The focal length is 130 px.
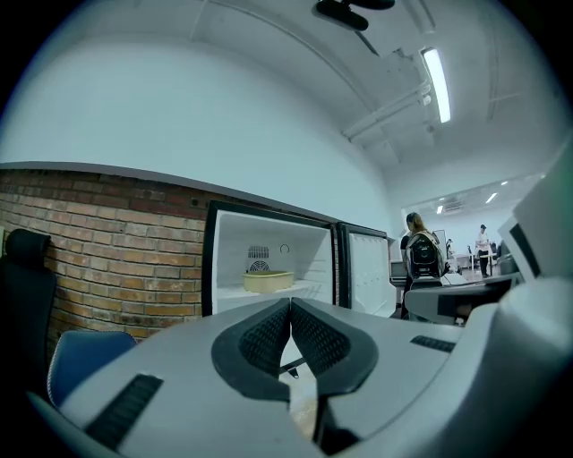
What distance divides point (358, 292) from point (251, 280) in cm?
40.2

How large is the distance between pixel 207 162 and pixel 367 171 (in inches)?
92.74

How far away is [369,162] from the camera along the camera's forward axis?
2197mm

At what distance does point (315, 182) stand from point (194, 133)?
907 millimetres

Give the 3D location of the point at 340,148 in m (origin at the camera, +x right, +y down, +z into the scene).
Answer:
(0.694, -1.035, 1.525)

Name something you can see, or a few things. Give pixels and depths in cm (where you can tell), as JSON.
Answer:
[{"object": "brick wall", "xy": [98, 260]}, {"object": "pale yellow container", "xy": [266, 281], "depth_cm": 37.4}]

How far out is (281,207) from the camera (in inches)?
35.38

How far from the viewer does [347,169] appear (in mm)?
1510

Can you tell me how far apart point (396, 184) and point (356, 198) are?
2105 millimetres

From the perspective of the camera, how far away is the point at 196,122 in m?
0.556

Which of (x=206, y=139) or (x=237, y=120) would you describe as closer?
(x=206, y=139)

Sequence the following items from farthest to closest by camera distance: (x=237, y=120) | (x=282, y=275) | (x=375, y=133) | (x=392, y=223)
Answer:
(x=392, y=223) > (x=375, y=133) > (x=237, y=120) > (x=282, y=275)

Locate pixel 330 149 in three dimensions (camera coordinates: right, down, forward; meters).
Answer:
(0.496, -0.896, 1.356)

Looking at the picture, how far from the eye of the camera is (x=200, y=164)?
0.560 m

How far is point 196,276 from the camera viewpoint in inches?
22.66

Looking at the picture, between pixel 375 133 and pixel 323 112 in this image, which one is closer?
pixel 323 112

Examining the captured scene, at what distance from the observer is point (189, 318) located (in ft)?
1.655

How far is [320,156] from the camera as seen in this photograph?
119.7 cm
